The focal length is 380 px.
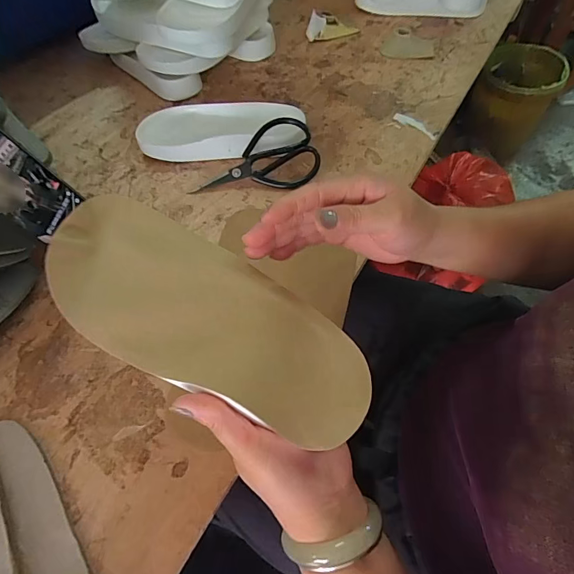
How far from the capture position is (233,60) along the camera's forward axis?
0.655m

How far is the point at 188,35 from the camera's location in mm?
518

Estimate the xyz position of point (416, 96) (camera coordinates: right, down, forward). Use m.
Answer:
(0.199, -0.292, 0.588)

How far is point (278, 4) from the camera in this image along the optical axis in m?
0.729

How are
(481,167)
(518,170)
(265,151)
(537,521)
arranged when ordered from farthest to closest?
(518,170) > (481,167) > (265,151) > (537,521)

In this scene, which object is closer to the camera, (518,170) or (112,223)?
(112,223)

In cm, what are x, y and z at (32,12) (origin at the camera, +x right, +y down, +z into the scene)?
(-40.2, -43.4, 60.7)

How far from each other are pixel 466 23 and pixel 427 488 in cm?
76.0

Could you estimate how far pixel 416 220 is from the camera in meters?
0.278

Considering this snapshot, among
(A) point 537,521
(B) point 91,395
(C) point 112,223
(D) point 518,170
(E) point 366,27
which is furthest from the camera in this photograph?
(D) point 518,170

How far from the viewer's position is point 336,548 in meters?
0.240

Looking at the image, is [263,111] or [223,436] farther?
[263,111]

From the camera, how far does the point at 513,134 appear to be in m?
1.426

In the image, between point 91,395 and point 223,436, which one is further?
point 91,395

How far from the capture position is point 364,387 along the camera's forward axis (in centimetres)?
25.9

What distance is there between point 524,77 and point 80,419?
1.760 meters

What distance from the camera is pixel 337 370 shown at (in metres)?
0.257

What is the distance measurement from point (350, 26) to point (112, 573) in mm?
839

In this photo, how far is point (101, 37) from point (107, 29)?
0.021 m

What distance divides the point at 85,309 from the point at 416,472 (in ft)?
1.086

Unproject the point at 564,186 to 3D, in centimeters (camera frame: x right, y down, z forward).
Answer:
(102.4, -37.2, 141.7)

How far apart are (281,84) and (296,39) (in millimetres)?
136

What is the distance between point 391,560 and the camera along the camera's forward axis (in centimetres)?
25.8
